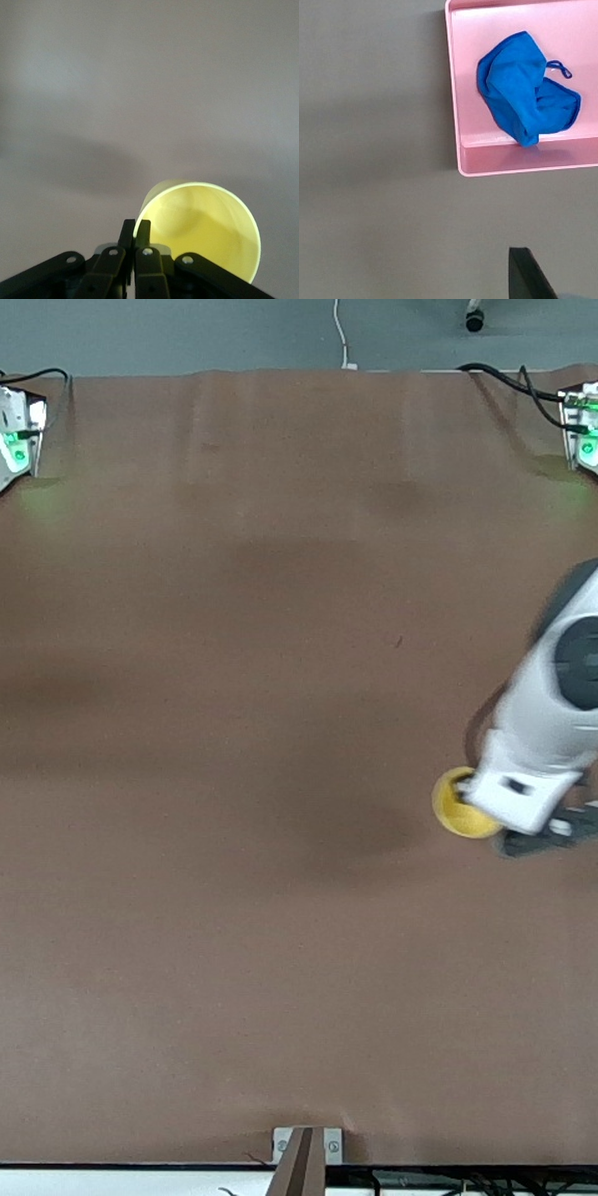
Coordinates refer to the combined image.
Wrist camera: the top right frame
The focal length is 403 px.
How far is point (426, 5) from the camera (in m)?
0.60
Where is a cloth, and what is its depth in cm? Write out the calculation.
Position in the image: (523, 99)
Edges: (502, 41), (550, 133)
Size in the image = √((550 − 502)² + (133 − 41)²) = 104 px
Physical size ≈ 15.2 cm
Depth = focal length × physical size / size in the image = 403 × 15.2 / 104 = 58.9 cm
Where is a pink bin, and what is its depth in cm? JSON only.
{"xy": [570, 161], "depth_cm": 55.3}
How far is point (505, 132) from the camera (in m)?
0.62
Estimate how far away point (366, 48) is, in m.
0.62
